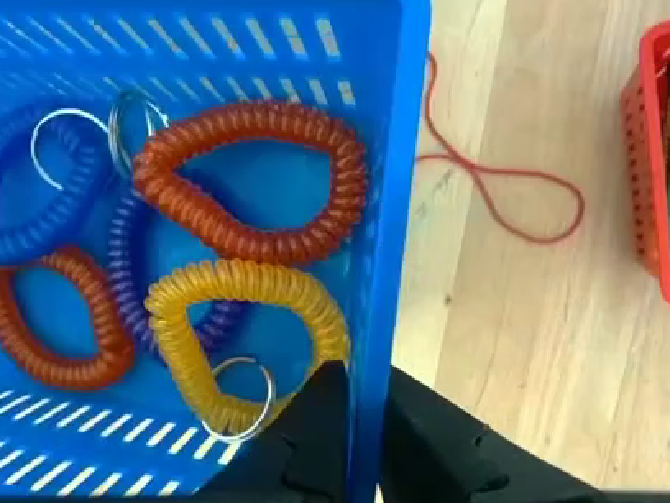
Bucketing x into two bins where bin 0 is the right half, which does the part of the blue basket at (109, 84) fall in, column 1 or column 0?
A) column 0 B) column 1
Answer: B
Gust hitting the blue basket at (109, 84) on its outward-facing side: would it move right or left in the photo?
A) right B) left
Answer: A
